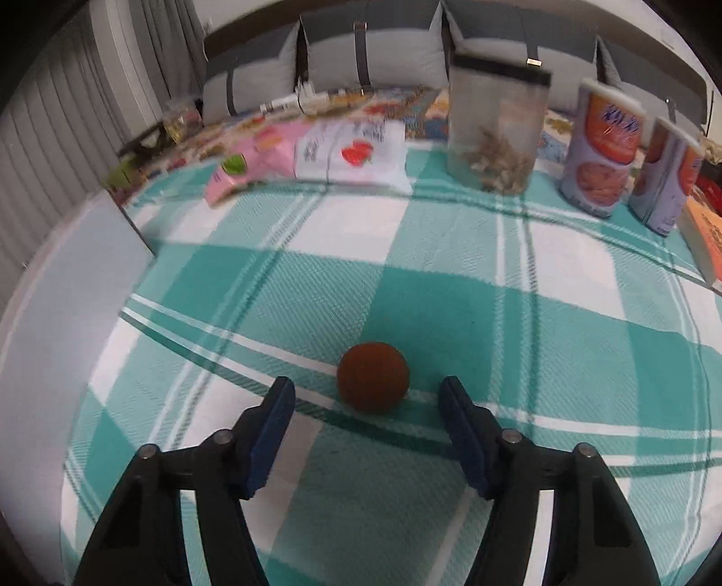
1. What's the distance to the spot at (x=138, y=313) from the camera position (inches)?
Approximately 7.4 in.
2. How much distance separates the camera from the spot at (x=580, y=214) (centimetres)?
Its depth is about 17.6 cm.
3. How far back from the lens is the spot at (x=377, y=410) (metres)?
0.109 m.
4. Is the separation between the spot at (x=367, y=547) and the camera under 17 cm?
yep
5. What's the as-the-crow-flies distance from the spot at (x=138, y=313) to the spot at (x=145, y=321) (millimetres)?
21 mm
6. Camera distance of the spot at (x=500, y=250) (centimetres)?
Estimated at 16.4 cm.
